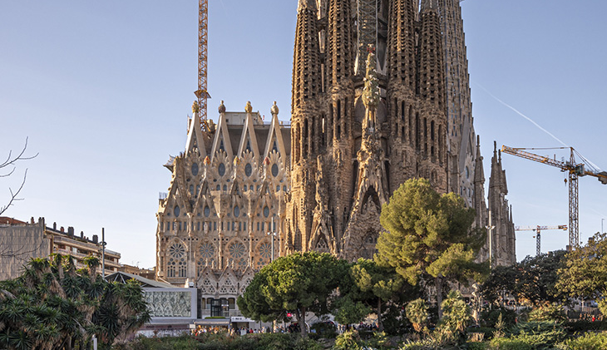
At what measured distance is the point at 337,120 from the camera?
60887 mm

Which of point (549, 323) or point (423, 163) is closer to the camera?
point (549, 323)

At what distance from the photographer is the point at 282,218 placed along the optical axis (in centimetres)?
6998

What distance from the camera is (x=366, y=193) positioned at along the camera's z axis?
5786 centimetres

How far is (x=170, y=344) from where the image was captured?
3597cm

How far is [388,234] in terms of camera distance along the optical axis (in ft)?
131

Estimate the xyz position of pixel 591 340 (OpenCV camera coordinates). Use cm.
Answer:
(1325, 762, 3137)

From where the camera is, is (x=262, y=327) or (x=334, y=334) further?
(x=262, y=327)

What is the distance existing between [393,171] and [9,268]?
33.2 metres

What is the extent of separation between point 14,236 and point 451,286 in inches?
1431

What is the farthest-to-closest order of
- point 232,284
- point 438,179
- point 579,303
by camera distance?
point 232,284 → point 438,179 → point 579,303

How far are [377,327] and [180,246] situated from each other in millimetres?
43099

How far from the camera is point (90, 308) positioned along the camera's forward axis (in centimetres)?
3075

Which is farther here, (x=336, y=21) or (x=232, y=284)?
(x=232, y=284)

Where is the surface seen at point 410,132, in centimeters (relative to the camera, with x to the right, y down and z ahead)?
(928, -368, 5968)

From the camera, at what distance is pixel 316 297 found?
127 ft

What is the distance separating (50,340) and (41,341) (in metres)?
0.45

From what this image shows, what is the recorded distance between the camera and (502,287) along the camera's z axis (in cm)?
4433

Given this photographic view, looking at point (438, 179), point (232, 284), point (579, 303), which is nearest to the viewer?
point (579, 303)

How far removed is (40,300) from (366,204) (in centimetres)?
3311

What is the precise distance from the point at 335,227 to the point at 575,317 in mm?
23567

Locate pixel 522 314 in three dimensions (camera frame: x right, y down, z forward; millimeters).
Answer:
(13390, 8528, 41958)

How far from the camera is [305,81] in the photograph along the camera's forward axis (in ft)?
205
